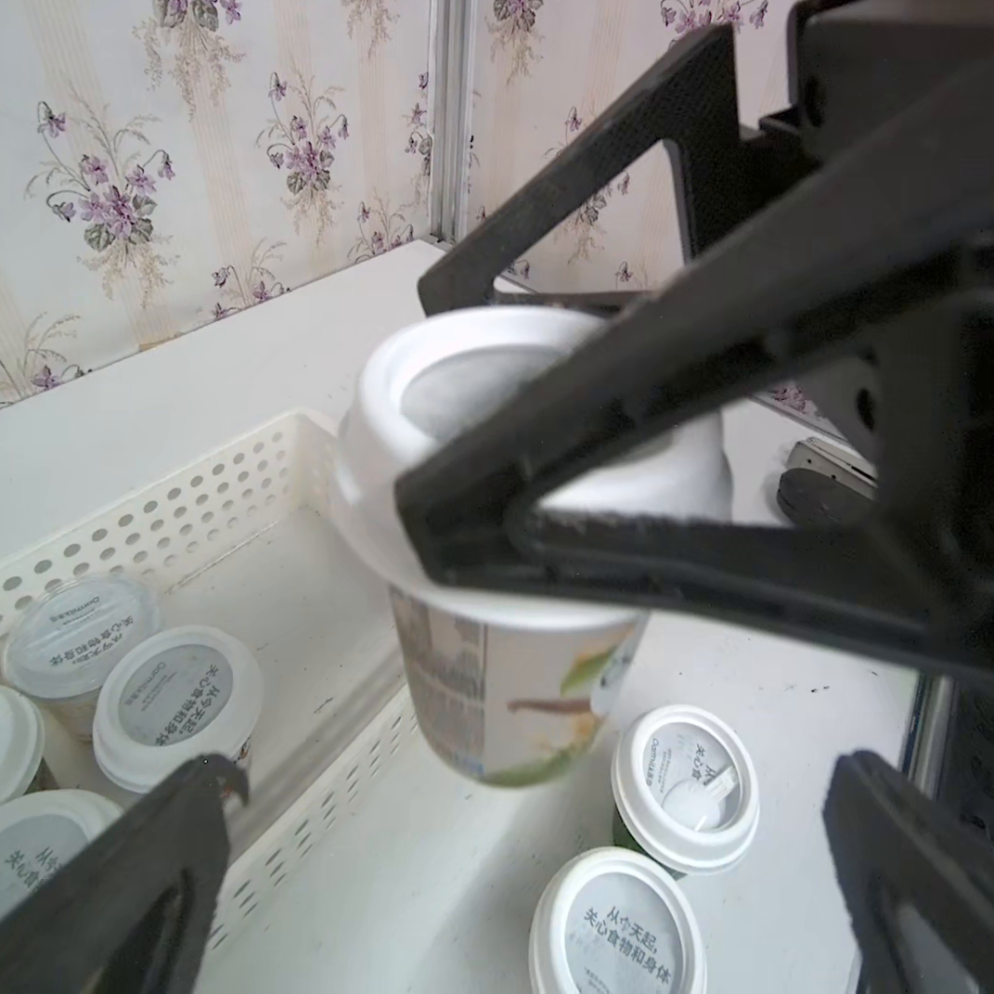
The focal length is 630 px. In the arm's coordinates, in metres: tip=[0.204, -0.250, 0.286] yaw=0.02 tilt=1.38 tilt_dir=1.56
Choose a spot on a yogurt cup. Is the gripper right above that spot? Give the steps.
Yogurt cup: pixel (34, 833)
Where the gripper would land: below the image
Error right in the image ≈ -0.174 m
Error up in the image ≈ 0.060 m
Image right, in the arm's axes = (cos(yaw), sin(yaw)) = (cos(0.02), sin(0.02)) = (1.000, 0.020)
Image up, in the arm's axes = (-sin(yaw), cos(yaw)) = (-0.020, 1.000)
Move = error right × image right + error up × image up = -0.174 × (1.000, 0.020) + 0.060 × (-0.020, 1.000) = (-0.175, 0.057) m
Goal = tip + move = (0.204, -0.250) + (-0.175, 0.057) = (0.029, -0.193) m
Length of the move = √((-0.175)² + 0.057²) = 0.184 m
Lined up (within 0.02 m)? 0.184 ≥ 0.02, so no
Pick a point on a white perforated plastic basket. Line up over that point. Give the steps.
White perforated plastic basket: pixel (220, 535)
Where the gripper would land: below the image
Error right in the image ≈ -0.187 m
Error up in the image ≈ 0.259 m
Image right, in the arm's axes = (cos(yaw), sin(yaw)) = (cos(0.02), sin(0.02)) = (1.000, 0.020)
Image up, in the arm's axes = (-sin(yaw), cos(yaw)) = (-0.020, 1.000)
Move = error right × image right + error up × image up = -0.187 × (1.000, 0.020) + 0.259 × (-0.020, 1.000) = (-0.192, 0.255) m
Goal = tip + move = (0.204, -0.250) + (-0.192, 0.255) = (0.012, 0.005) m
Length of the move = √((-0.192)² + 0.255²) = 0.319 m
Lined up already (within 0.02 m)? 0.319 ≥ 0.02, so no
